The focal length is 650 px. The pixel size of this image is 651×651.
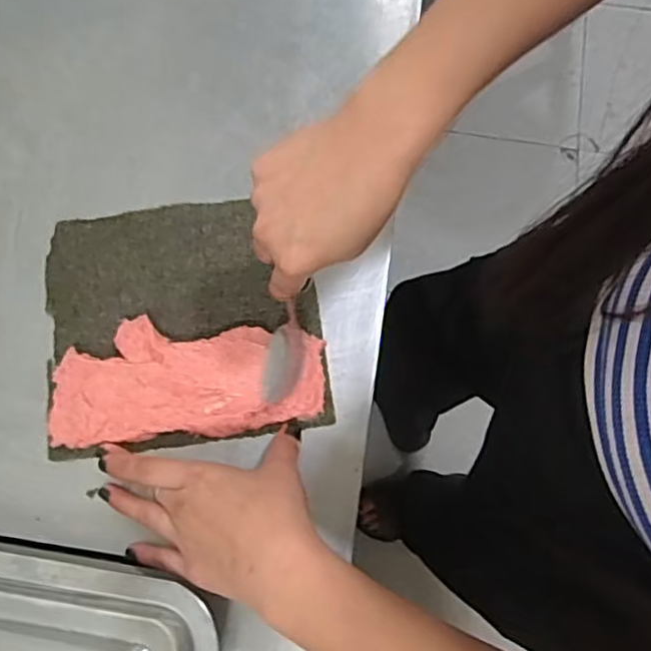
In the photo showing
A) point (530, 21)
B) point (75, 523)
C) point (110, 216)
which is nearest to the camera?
point (530, 21)

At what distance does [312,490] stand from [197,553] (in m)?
0.095

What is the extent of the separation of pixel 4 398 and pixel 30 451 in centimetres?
4.5

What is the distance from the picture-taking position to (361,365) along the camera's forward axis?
1.520ft

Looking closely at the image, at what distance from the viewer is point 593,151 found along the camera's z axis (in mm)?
1467

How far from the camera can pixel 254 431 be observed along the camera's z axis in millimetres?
441

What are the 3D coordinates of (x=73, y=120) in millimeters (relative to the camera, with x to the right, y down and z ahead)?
(-205, -166, 512)

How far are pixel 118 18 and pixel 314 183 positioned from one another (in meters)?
0.326

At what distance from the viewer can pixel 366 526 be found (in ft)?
3.859

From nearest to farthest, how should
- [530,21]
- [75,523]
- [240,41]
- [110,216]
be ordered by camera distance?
1. [530,21]
2. [75,523]
3. [110,216]
4. [240,41]

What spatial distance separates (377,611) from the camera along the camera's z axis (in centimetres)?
30.9

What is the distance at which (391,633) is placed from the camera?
0.300 meters

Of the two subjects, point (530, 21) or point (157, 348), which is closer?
point (530, 21)

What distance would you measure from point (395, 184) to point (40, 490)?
12.08 inches

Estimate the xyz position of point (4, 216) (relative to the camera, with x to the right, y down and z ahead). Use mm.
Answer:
(-251, -85, 491)

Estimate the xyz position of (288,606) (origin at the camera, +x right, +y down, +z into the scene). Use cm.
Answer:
(-1.9, 13.7, 31.4)

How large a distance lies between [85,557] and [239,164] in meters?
0.303

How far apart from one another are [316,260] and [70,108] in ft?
0.984

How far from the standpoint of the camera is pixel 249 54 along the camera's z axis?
1.747ft

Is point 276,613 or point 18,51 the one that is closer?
point 276,613

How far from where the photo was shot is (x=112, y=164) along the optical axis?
504 millimetres

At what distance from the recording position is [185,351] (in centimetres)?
44.3

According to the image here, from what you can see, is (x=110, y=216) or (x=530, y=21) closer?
(x=530, y=21)
